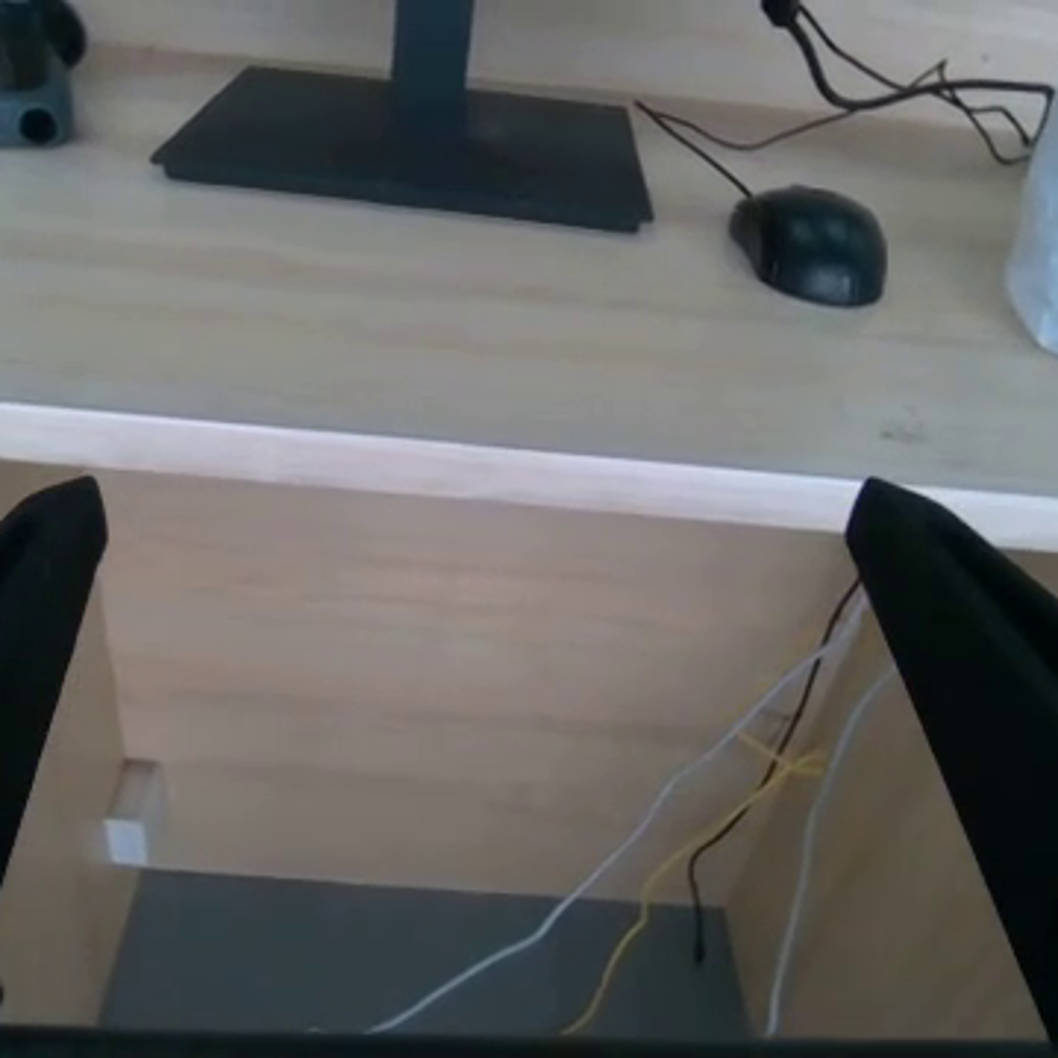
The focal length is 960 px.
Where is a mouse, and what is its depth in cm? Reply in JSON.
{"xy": [809, 236], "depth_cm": 36.8}
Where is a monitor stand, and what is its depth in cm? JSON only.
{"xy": [404, 142], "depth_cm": 45.6}
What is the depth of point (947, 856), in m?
0.73
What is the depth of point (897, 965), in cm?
79.0
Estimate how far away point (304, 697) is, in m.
0.96
